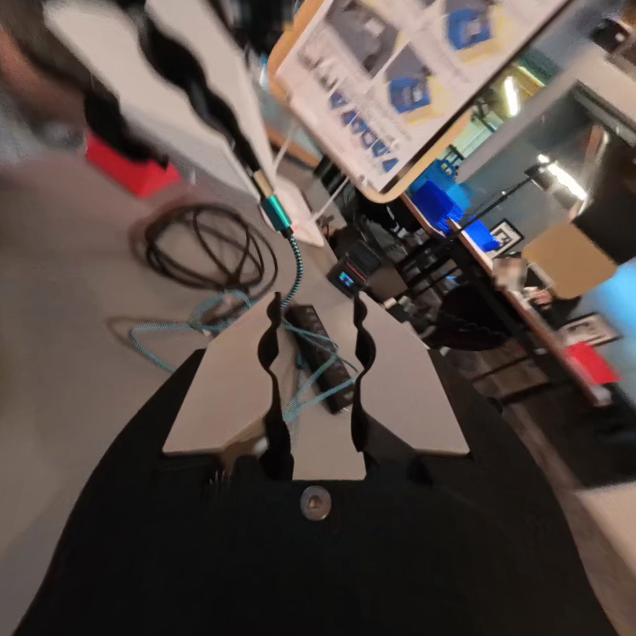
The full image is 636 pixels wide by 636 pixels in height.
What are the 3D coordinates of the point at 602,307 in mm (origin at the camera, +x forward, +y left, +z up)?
(2804, -2991, 106)

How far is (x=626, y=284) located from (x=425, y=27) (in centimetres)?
369.8

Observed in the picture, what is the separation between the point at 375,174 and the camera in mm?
520

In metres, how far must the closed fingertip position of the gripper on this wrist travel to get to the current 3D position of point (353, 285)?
0.407

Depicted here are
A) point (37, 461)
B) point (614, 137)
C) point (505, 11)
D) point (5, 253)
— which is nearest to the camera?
point (37, 461)

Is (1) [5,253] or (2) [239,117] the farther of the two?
(1) [5,253]

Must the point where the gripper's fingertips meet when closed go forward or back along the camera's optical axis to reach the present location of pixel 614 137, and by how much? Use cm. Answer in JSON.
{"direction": "forward", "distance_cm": 260.7}

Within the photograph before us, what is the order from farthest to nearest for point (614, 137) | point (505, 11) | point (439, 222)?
point (614, 137), point (439, 222), point (505, 11)

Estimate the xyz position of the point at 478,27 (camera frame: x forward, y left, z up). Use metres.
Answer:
(0.432, -0.259, 0.470)

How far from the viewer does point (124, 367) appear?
235 millimetres

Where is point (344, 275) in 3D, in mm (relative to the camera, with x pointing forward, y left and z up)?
(541, -53, 86)

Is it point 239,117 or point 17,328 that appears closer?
point 239,117

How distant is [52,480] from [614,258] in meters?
1.830

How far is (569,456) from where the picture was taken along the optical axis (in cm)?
302.9

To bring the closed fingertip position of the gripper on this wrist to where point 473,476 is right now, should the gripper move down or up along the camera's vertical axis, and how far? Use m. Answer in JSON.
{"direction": "down", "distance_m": 0.047}

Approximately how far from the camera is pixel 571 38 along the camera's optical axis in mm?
2804

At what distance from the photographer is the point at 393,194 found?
1.753ft

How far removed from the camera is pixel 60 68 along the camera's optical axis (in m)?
0.104

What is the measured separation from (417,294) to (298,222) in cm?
245.3

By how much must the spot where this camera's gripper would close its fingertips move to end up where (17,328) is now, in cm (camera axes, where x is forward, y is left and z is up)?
(5.0, 22.9, -2.1)

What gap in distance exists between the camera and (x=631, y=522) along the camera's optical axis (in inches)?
107.11

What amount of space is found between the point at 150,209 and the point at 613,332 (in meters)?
2.828

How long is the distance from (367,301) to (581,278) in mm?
1692

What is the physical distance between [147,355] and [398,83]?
1.909ft

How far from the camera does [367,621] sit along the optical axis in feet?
0.123

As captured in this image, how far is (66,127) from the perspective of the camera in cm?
16.4
